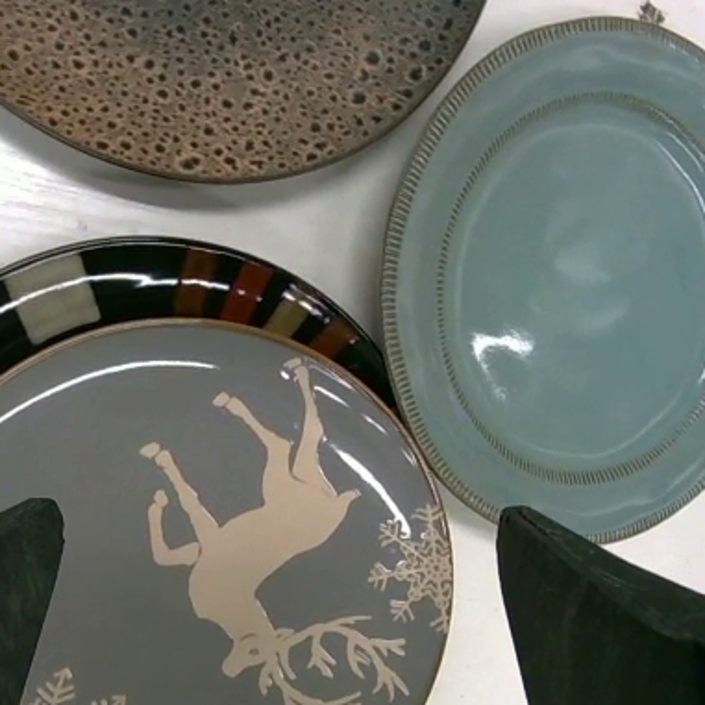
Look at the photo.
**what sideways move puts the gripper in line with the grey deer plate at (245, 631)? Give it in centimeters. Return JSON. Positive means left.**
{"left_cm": 1.6}

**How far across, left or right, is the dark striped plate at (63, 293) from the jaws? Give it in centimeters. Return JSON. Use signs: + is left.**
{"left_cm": 7.5}

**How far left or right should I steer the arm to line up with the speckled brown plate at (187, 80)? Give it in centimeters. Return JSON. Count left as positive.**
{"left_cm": 3.6}

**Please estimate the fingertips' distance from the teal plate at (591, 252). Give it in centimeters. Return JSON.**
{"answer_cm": 23.9}

